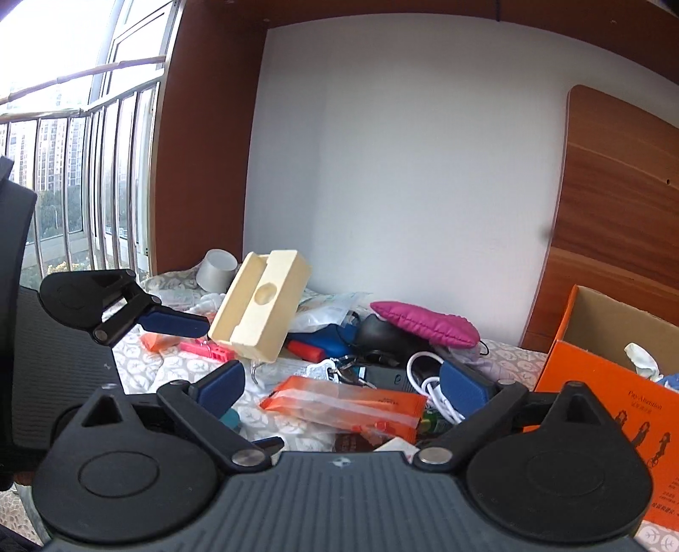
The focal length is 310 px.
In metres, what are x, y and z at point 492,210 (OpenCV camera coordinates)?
(0.197, -0.102, 0.364)

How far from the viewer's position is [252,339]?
0.866ft

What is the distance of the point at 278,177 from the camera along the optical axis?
0.489 meters

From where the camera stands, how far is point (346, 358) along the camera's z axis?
28.8 cm

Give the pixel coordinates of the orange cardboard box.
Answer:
(619, 390)

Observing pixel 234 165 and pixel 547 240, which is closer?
pixel 547 240

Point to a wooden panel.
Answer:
[615,212]

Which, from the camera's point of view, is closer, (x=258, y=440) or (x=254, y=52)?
(x=258, y=440)

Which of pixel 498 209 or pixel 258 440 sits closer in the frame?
pixel 258 440

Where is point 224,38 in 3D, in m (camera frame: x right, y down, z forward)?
(-0.181, -0.387, 0.344)

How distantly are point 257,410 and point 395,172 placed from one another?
342 millimetres

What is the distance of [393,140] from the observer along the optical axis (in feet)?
1.297

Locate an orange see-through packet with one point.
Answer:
(340, 404)

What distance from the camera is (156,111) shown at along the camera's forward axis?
31.6 cm

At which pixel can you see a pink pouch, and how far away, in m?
[425,323], 0.232 m

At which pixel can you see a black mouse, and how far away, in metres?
[378, 331], 0.277 metres

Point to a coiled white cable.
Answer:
(429, 382)

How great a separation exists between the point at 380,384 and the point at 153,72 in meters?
0.962

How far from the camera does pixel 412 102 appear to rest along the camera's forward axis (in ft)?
1.200

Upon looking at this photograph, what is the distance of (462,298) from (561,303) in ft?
0.471

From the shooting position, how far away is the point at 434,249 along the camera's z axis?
415mm

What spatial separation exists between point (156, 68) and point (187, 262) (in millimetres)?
717

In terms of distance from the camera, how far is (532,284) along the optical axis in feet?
1.190
